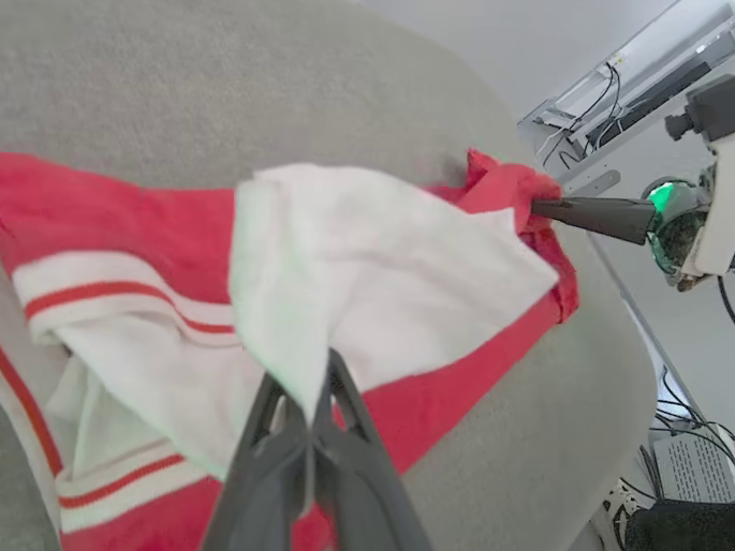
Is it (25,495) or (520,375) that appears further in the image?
(520,375)

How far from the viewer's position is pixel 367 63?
390mm

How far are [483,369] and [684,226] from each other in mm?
186

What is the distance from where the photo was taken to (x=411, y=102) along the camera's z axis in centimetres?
40.4

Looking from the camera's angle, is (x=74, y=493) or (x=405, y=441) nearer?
(x=74, y=493)

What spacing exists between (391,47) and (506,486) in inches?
13.32

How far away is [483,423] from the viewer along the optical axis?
0.30 meters

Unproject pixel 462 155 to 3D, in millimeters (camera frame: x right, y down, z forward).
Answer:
(72, -92, 416)

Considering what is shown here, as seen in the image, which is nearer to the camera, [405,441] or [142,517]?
[142,517]

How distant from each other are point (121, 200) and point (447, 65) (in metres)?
0.40

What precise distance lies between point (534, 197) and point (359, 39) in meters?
0.18

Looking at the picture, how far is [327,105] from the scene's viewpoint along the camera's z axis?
0.32 metres

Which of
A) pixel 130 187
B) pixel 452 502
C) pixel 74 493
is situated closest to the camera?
pixel 74 493

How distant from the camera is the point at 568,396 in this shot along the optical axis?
0.39 m

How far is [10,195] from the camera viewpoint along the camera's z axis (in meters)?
0.15

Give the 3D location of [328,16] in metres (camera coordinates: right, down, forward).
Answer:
(-0.029, -0.193, 0.391)

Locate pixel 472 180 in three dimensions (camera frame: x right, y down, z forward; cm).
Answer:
(7.4, -6.9, 38.9)

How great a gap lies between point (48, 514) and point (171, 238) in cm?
9.7

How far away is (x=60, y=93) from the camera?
19.8 cm

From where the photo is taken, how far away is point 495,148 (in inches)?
18.70

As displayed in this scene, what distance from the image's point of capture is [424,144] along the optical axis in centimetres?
38.4

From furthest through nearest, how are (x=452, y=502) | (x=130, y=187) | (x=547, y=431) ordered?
(x=547, y=431) > (x=452, y=502) > (x=130, y=187)

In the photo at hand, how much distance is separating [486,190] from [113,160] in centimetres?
25.6
